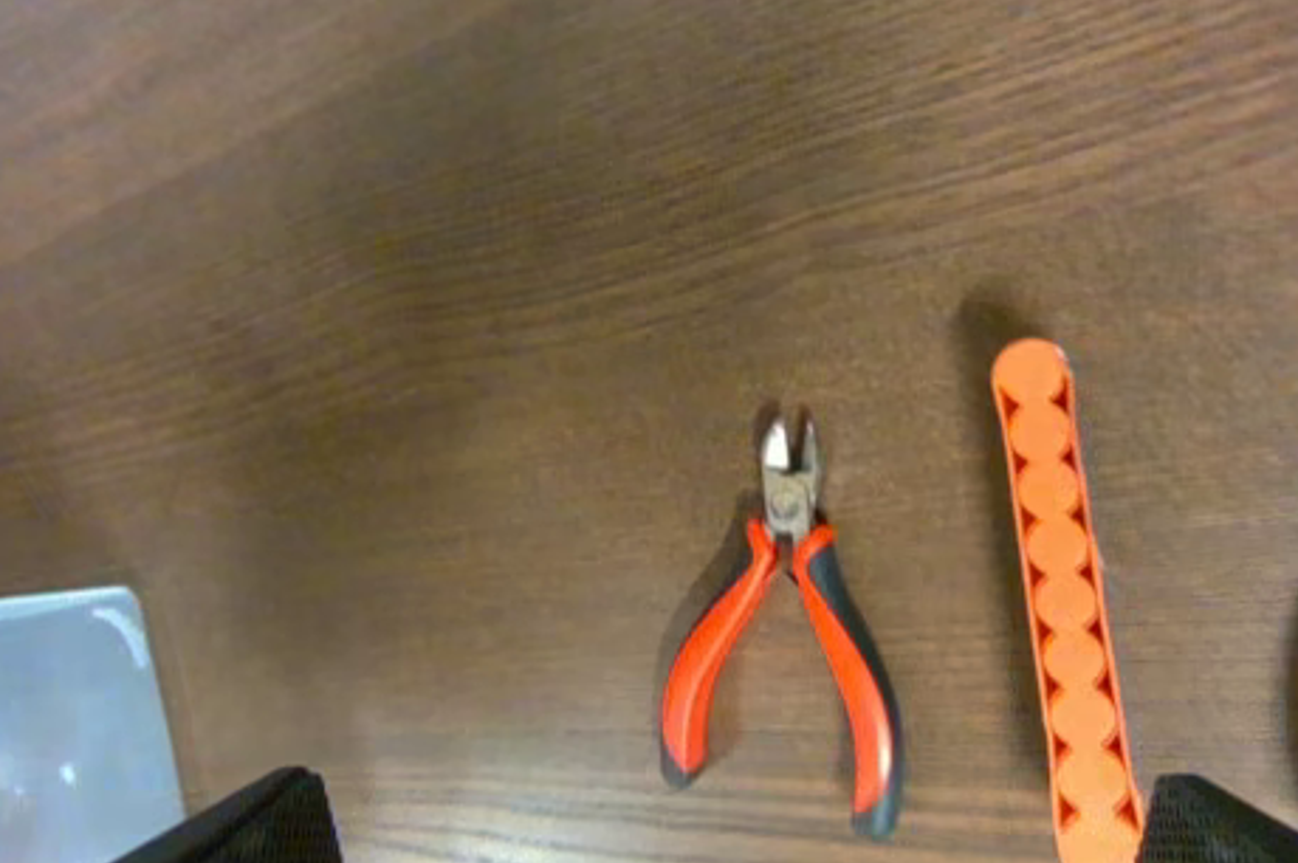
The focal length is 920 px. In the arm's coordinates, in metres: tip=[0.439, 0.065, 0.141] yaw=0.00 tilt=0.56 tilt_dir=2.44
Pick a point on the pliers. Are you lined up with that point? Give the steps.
Pliers: pixel (788, 525)
Spot straight below the gripper: (988, 579)
Error right in the image: about -0.050 m
Error up in the image: about 0.012 m
Image right, in the arm's axes = (cos(yaw), sin(yaw)) = (cos(0.00), sin(0.00)) = (1.000, 0.000)
Image up, in the arm's axes = (-sin(yaw), cos(yaw)) = (0.000, 1.000)
Move = error right * image right + error up * image up = -0.050 * (1.000, 0.000) + 0.012 * (0.000, 1.000) = (-0.050, 0.012) m
Goal = tip + move = (0.439, 0.065) + (-0.050, 0.012) = (0.389, 0.077) m
Length of the move = sqrt((-0.050)^2 + 0.012^2) = 0.051 m
Lined up (within 0.02 m)? 0.051 >= 0.02, so no
